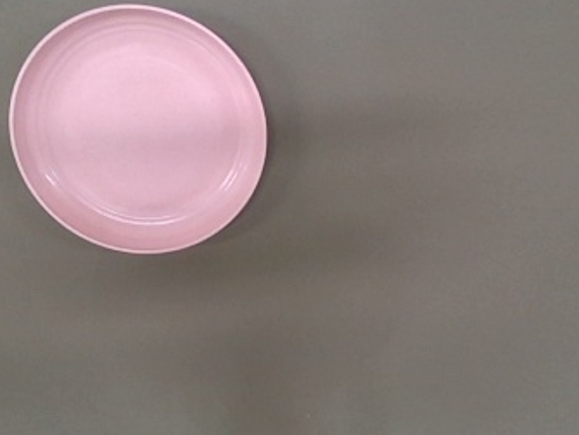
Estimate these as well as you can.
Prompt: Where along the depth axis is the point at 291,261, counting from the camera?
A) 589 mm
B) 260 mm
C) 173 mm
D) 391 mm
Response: A) 589 mm

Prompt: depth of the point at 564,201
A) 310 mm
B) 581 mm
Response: B) 581 mm

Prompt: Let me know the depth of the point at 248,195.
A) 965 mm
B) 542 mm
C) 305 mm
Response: B) 542 mm

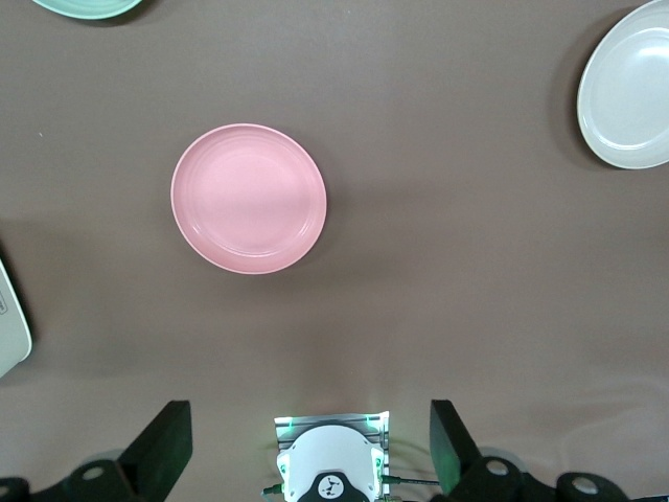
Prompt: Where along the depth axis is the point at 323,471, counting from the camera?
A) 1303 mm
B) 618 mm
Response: B) 618 mm

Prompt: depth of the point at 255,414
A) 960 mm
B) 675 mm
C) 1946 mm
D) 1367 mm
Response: B) 675 mm

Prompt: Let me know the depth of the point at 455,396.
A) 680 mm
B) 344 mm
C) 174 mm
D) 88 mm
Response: A) 680 mm

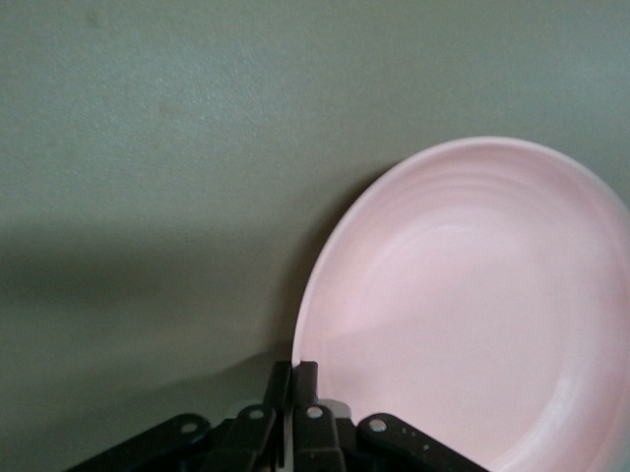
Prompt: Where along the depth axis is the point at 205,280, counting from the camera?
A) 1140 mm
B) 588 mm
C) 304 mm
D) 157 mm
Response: D) 157 mm

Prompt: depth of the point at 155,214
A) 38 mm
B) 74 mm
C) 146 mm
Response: C) 146 mm

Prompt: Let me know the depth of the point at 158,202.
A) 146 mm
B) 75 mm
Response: A) 146 mm

